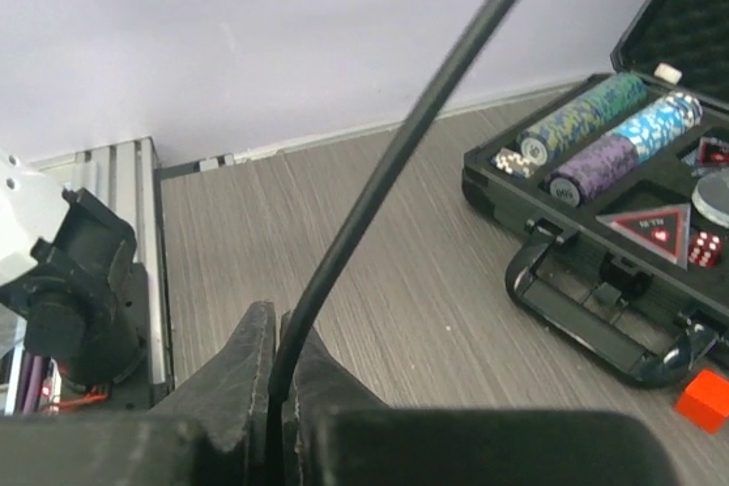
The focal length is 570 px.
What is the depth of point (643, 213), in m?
0.43
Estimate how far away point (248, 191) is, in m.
0.59
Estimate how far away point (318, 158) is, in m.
0.61
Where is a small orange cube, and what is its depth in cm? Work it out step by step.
Position in the image: (712, 396)
Opposite edges: (695, 422), (724, 378)
Span in pixels = sqrt((724 - 695)**2 + (422 - 378)**2) = 53 px
Real span ~ 3.3 cm
Depth = focal length * real span / span in pixels = 570 * 3.3 / 53 = 35.5 cm
